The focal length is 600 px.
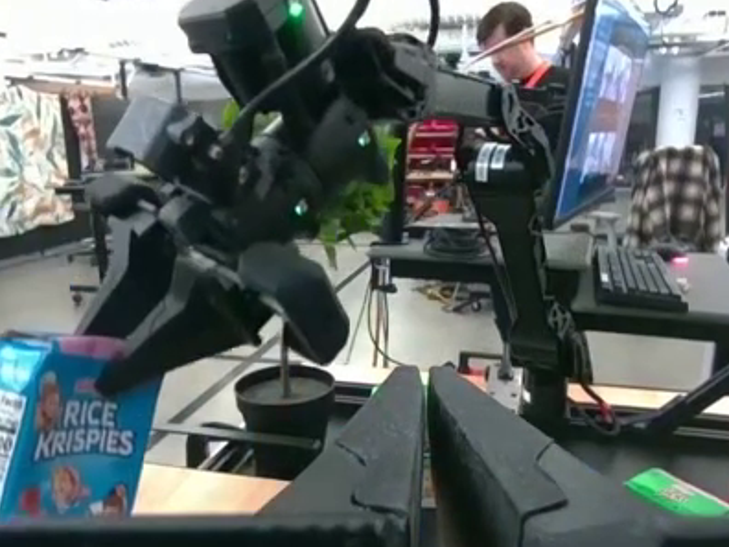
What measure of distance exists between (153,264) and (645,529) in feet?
1.059

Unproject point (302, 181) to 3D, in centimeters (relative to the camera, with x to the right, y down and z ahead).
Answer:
(-3.4, -5.1, 33.2)

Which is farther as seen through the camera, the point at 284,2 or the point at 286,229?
the point at 286,229

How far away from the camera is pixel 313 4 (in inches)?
12.44

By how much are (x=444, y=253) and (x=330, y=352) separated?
996 mm

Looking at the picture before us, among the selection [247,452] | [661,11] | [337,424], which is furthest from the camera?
[661,11]

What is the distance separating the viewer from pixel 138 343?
0.284 m

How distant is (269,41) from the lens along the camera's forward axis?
29.9cm

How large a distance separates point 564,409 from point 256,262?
24.69 inches

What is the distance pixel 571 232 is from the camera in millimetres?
1461

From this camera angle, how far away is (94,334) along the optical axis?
31.0 centimetres

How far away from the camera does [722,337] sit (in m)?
1.062

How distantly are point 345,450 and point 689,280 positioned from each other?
4.603 ft

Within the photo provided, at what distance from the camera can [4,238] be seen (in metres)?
5.277

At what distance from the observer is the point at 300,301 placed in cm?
26.3

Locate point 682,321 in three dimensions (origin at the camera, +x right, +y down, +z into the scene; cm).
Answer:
(57.9, 8.8, 107.6)

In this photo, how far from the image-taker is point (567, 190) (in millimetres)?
1067

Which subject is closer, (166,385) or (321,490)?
(321,490)

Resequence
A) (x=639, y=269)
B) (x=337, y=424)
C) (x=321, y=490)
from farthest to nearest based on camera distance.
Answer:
(x=639, y=269) → (x=337, y=424) → (x=321, y=490)

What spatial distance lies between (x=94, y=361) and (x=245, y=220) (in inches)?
3.95

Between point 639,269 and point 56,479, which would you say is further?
point 639,269

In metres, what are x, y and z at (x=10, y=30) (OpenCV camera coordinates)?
(-3.027, -2.073, 5.119)

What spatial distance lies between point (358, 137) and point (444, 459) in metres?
0.288
